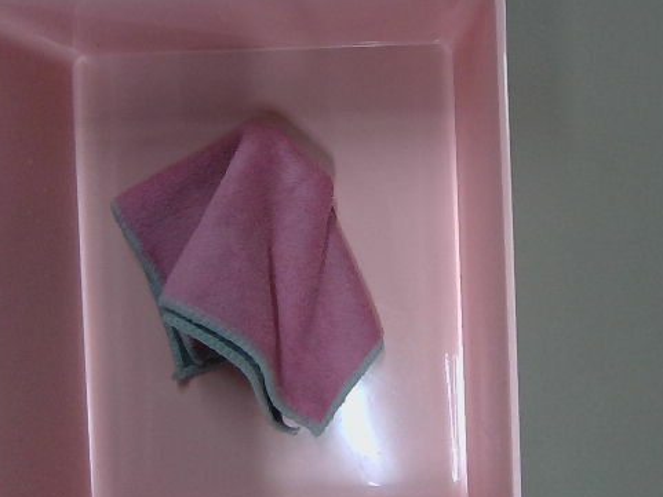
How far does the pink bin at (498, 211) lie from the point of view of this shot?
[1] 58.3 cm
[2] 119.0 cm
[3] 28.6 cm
3
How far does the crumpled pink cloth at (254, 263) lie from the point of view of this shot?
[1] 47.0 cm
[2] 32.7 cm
2
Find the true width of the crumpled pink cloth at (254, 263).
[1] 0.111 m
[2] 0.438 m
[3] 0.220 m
1
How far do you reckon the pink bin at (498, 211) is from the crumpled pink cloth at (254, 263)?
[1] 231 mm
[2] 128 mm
2
